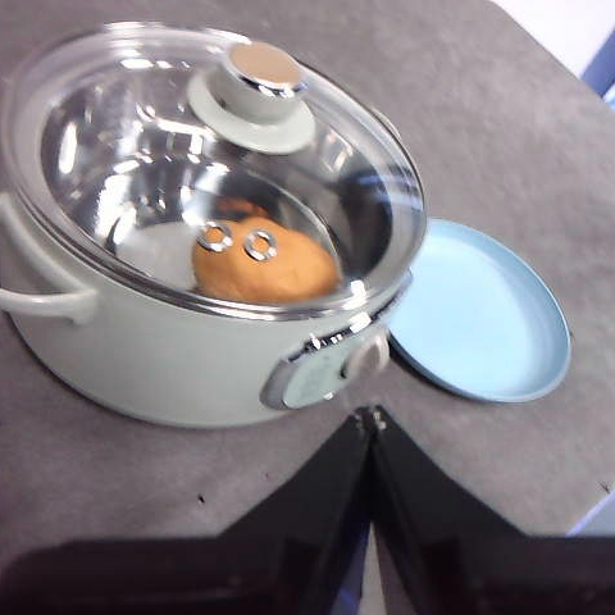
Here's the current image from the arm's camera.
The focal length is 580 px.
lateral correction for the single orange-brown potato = left
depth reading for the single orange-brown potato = 343 mm
